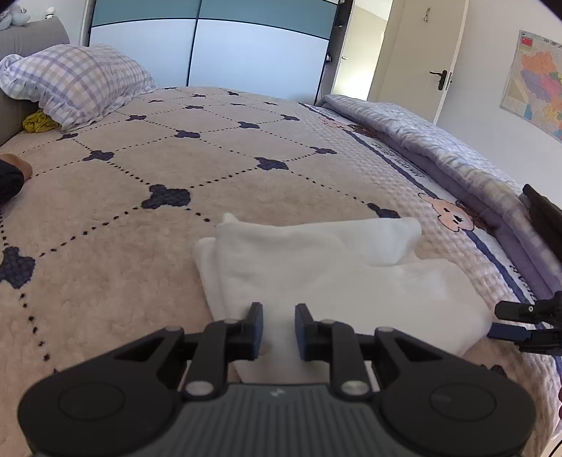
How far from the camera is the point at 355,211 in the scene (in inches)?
14.48

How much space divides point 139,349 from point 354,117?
1.109 meters

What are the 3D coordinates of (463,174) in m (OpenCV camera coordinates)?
(0.419, -0.133, 0.500)

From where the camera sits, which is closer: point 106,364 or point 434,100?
point 106,364

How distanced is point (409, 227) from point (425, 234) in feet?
0.503

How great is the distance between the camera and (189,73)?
1406 millimetres

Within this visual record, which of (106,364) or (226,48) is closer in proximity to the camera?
(106,364)

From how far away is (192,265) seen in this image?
21.6 centimetres

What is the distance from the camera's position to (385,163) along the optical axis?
628 millimetres

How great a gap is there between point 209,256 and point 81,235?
15.5cm

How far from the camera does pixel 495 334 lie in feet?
0.671

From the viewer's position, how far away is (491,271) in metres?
0.319

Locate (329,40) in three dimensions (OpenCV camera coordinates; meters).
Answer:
(0.337, -1.299, 1.475)

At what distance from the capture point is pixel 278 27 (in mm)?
1347

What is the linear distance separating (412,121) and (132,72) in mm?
1234

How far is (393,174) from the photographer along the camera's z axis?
56.9 centimetres

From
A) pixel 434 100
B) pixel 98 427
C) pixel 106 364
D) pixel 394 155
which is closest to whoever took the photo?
pixel 98 427

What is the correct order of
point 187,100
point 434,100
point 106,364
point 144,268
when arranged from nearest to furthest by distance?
point 106,364, point 144,268, point 187,100, point 434,100

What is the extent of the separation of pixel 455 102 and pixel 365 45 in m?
1.644

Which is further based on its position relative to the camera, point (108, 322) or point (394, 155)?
point (394, 155)

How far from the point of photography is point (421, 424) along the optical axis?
40mm

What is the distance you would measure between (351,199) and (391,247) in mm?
181

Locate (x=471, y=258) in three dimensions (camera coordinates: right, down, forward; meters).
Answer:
(0.301, 0.041, 0.339)
